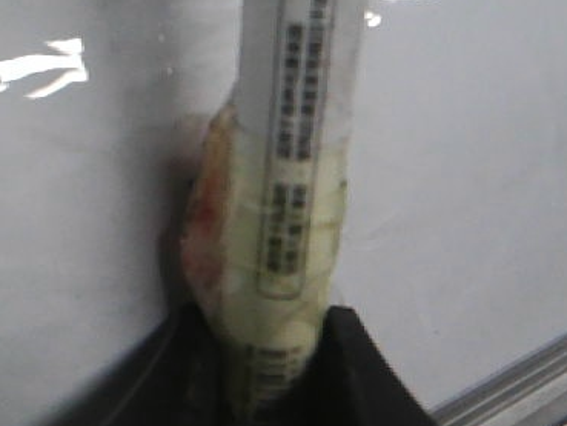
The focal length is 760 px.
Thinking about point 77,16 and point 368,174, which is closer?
point 77,16

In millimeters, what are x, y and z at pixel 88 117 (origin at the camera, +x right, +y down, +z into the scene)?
(-26, -13, 101)

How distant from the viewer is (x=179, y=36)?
10.6cm

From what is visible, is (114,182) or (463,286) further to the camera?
(463,286)

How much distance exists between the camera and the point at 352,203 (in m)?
0.130

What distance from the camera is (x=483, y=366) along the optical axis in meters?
0.163

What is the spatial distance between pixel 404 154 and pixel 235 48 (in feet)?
0.130

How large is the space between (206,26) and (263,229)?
0.117ft

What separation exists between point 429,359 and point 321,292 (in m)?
0.063

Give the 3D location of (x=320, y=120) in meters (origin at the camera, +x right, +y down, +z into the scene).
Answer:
(0.004, -0.010, 0.082)

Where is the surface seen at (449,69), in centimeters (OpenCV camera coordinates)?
(3.0, -2.6, 13.7)

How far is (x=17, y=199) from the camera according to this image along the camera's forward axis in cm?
9.9

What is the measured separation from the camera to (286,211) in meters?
0.087

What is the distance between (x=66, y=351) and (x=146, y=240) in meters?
0.019

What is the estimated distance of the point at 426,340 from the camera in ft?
0.492

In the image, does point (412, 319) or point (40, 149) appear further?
point (412, 319)

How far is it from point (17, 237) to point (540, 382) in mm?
124

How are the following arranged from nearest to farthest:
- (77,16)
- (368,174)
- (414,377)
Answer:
(77,16)
(368,174)
(414,377)

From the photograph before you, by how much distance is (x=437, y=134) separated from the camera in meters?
0.139

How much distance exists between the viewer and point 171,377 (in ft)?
0.304

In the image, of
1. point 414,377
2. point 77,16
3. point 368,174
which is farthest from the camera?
point 414,377

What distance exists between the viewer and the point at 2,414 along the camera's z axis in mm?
105
